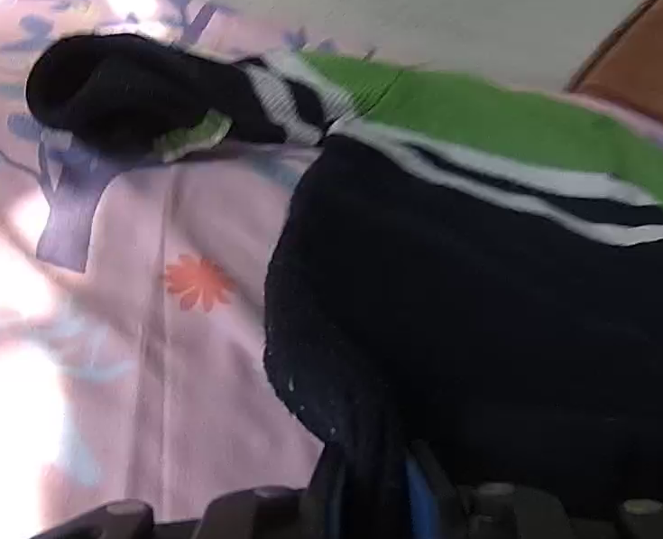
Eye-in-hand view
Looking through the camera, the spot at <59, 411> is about 208 mm away.
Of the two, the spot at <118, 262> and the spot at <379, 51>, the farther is the spot at <379, 51>.
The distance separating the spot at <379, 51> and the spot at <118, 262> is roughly 385 mm.
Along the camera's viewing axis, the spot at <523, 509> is 90 mm out.
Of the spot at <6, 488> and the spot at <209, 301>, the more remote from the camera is the spot at <209, 301>.
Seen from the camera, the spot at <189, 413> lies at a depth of 224 mm.
